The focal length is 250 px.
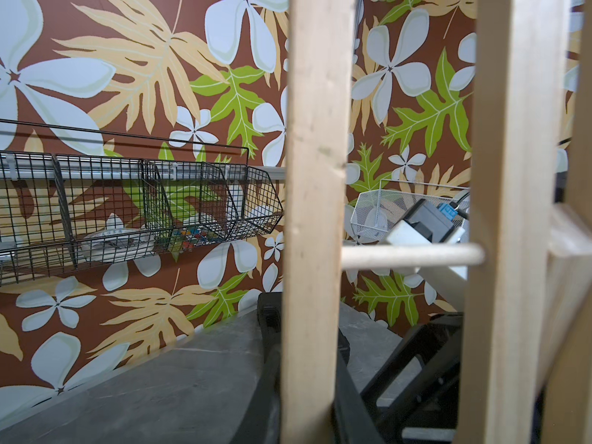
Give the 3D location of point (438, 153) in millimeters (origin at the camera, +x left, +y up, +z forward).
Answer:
(-379, 170, 647)

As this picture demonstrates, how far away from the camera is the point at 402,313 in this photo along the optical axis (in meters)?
0.770

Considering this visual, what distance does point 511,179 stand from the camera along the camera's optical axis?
59mm

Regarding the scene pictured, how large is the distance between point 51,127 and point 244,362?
52.7 cm

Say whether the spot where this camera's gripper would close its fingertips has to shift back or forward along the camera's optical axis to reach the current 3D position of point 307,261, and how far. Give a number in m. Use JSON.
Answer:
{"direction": "back", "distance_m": 0.037}

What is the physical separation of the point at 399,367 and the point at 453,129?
63.0 centimetres

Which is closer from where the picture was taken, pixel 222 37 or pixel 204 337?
pixel 222 37

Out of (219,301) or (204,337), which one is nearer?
(204,337)

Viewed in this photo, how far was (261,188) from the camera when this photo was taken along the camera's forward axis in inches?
26.58

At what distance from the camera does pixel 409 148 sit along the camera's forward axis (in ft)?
2.291

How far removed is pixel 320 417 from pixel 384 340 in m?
0.727

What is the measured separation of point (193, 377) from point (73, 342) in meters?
0.229

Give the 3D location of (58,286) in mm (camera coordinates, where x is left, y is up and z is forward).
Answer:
(408, -104, 440)

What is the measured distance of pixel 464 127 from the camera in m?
0.600

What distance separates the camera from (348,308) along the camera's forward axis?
818mm

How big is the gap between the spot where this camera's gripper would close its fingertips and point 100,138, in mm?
496

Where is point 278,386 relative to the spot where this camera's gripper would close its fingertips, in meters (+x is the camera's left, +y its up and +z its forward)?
(0.007, 0.009, -0.030)

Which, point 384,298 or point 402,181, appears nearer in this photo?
point 402,181

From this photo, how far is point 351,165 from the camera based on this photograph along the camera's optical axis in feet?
2.746

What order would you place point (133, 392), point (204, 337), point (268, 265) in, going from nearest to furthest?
1. point (133, 392)
2. point (204, 337)
3. point (268, 265)

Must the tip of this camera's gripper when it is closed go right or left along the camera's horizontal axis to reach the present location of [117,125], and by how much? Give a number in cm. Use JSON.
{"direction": "left", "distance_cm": 30.8}

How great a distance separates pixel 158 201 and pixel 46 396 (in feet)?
1.258

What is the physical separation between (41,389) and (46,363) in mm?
48

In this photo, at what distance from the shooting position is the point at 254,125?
62.7 cm

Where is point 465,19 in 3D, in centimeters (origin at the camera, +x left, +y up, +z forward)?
(-40.5, 45.2, 57.6)

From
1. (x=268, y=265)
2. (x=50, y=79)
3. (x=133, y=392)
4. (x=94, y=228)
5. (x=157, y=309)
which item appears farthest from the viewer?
(x=268, y=265)

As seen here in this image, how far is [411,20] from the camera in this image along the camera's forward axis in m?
0.658
